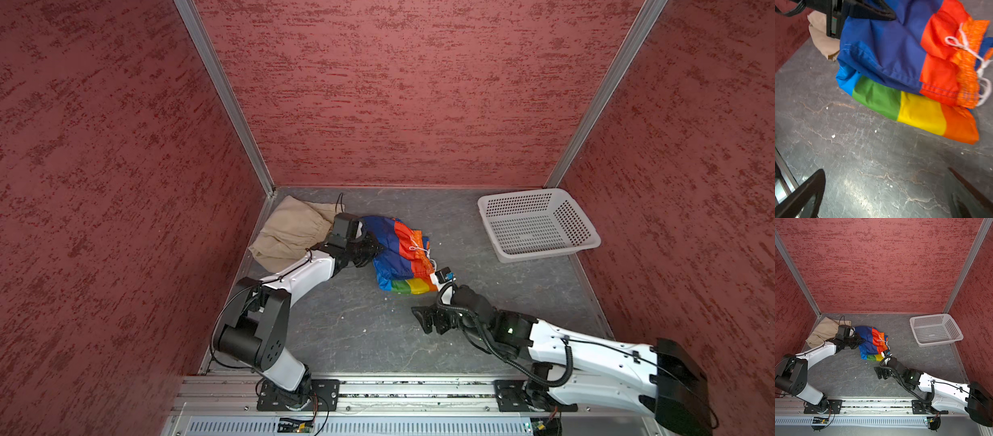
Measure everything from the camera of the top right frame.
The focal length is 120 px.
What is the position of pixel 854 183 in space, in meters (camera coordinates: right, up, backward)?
(-0.054, -0.128, -0.227)

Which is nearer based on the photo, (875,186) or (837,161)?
(875,186)

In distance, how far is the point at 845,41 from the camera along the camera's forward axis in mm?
148

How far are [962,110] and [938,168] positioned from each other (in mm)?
95

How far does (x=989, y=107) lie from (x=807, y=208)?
0.902 ft

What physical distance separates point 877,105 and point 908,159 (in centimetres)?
11.4

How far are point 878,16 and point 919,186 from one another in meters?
0.254

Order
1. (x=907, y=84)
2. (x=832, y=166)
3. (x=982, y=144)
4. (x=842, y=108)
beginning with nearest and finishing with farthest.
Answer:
(x=907, y=84) → (x=982, y=144) → (x=832, y=166) → (x=842, y=108)

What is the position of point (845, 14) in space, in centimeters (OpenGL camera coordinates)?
(-5.3, 12.1, -16.3)

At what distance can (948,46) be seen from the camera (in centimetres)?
21.5

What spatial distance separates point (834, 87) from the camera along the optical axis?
13.56 inches

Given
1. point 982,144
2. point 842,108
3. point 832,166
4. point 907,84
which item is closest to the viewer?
point 907,84

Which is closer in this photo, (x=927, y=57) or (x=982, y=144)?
(x=927, y=57)

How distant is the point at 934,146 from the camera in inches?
8.44

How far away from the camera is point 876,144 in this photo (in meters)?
0.244

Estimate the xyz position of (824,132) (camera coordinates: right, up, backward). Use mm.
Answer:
(-142, -51, -292)

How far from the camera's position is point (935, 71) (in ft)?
0.551

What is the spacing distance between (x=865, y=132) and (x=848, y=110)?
0.238 ft

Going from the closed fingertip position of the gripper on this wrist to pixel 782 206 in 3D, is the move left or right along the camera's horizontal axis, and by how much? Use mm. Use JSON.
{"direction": "left", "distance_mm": 48}

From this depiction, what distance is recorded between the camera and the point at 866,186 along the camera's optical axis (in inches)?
8.65

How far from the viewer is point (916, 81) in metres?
0.160

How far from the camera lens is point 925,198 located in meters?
0.190

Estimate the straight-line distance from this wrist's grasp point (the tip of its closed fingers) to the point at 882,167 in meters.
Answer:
0.139

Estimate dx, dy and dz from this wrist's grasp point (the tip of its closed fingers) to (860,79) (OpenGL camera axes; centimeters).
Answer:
(-3.2, 8.7, -7.3)

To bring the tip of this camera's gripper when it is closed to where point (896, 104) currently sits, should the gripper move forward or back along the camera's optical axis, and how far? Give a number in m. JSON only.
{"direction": "forward", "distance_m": 0.075}

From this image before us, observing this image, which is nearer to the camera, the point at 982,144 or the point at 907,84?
the point at 907,84
